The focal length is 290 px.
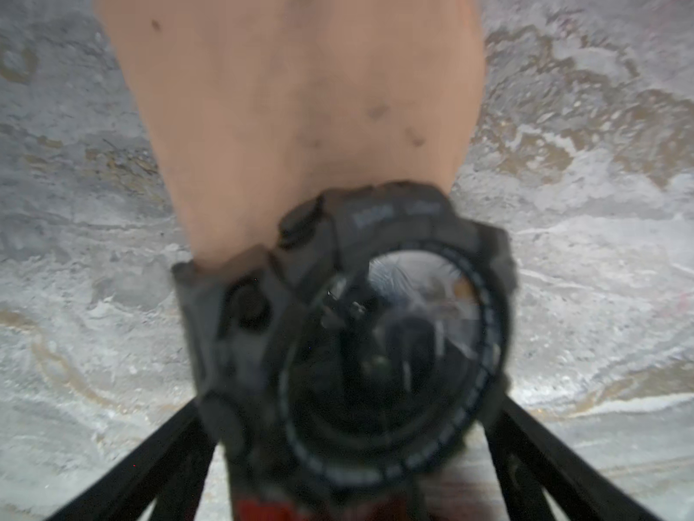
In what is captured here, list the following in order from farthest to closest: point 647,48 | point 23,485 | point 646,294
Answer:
point 23,485, point 646,294, point 647,48

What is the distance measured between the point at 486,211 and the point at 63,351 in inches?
6.83

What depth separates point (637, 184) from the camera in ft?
0.33

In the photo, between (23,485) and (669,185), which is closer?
(669,185)

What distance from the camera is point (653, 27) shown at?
0.09m

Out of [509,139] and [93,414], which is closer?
[509,139]

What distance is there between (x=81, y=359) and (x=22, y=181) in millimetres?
67

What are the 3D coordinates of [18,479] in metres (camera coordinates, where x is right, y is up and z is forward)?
(-0.149, -0.093, 0.138)

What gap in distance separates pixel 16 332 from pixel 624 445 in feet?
0.84

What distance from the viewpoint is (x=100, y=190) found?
10.4 centimetres

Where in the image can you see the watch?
[369,337]

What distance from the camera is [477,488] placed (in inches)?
5.29

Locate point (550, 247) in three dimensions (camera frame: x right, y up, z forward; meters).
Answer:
(0.075, 0.005, 0.106)

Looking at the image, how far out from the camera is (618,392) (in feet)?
0.40

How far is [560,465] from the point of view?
0.215 ft

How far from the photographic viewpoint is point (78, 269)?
4.41 inches

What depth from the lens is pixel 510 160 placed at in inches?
3.88
